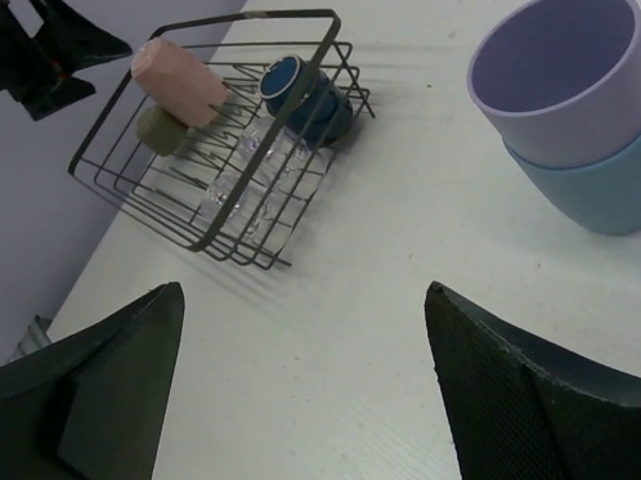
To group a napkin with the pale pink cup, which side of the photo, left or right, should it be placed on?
left
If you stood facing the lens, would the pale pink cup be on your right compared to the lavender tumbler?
yes
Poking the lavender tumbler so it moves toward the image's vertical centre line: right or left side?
right
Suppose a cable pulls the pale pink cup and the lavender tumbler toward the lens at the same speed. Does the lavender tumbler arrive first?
yes
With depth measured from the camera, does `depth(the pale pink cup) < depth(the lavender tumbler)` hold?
no
